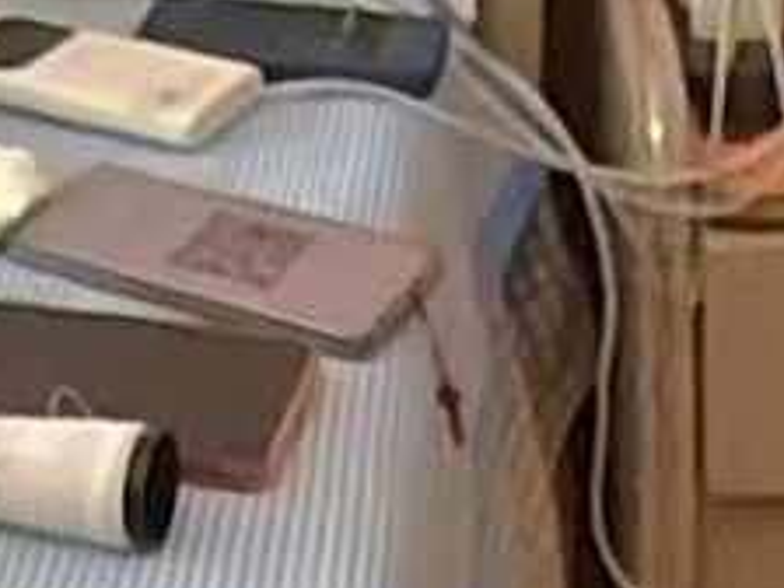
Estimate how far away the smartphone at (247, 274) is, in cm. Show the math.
Edge pixels: (27, 216), (415, 312)
Real size across the view ≈ 15.8 cm
Size in the image = √((415 − 27)² + (312 − 216)²) = 400 px
Focal length ≈ 2190 px
Distance = focal length × real size / size in the image = 2190 × 15.8 / 400 = 86.5 cm
